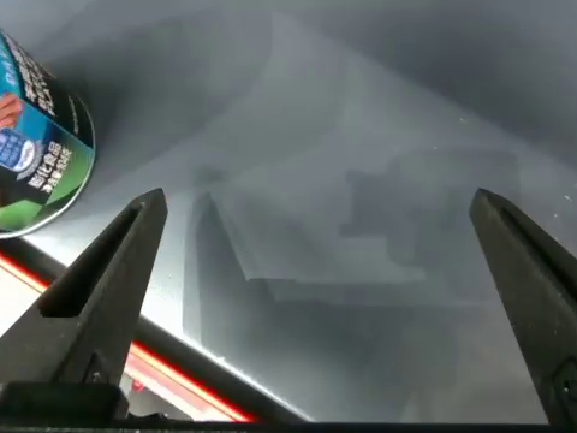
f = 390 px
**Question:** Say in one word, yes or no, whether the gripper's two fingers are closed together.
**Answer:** No

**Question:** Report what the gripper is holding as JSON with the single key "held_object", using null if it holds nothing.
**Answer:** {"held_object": null}

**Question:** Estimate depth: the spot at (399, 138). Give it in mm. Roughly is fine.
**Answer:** 164mm.

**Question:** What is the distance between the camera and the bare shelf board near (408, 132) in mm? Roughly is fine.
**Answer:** 165mm.

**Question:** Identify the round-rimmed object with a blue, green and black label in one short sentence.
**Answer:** It is a can with a printed label.

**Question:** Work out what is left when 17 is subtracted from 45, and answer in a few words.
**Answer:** 28 is left

